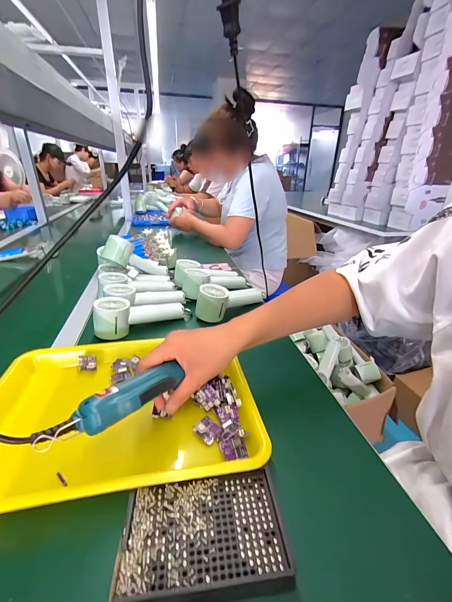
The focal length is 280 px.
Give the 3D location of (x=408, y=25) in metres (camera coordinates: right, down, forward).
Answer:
(0.760, -1.145, 1.176)

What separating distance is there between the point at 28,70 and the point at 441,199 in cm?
157.8

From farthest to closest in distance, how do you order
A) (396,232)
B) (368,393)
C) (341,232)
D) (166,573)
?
(341,232), (396,232), (368,393), (166,573)

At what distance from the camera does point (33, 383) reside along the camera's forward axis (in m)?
0.41

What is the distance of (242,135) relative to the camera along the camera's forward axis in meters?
1.06

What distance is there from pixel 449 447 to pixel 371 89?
6.148ft

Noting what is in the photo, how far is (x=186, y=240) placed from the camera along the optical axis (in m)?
1.24

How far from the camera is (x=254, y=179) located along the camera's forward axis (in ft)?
3.53

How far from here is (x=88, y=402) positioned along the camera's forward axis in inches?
10.69

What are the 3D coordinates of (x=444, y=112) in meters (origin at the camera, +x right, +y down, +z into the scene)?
(0.876, -0.757, 1.134)

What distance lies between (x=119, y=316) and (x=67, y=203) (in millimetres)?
2029

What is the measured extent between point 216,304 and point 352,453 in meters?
0.34

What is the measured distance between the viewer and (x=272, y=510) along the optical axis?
0.864 feet

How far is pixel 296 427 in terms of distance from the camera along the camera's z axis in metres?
0.42

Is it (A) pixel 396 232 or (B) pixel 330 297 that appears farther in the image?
(A) pixel 396 232

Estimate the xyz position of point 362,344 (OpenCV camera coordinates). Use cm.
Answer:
(67.3, 21.6, 139.1)

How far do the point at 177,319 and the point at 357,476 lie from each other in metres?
0.40

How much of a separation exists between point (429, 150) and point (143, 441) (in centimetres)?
151.6

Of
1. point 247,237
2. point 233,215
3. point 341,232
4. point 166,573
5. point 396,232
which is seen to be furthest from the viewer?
point 341,232

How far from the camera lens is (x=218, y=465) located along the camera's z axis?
28.6 cm

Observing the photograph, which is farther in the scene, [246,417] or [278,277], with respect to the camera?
[278,277]

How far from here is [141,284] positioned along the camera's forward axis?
664 millimetres

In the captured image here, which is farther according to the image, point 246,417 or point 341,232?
point 341,232
